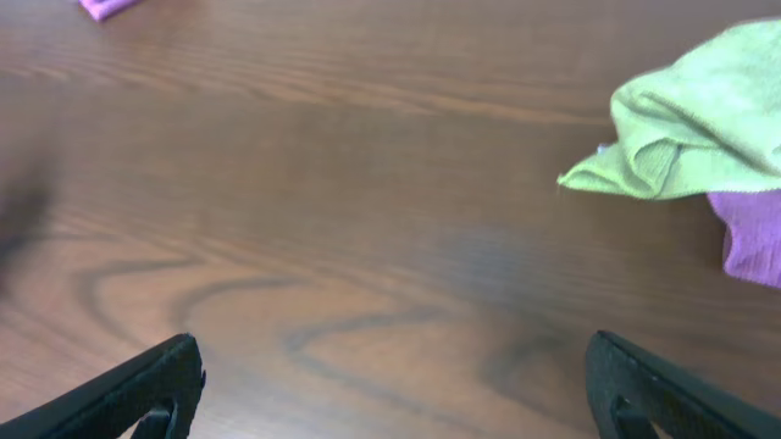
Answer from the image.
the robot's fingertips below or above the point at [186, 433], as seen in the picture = Above
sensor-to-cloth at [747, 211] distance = 0.258m
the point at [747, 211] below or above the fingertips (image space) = Above
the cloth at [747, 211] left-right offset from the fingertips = Right by 0.236m
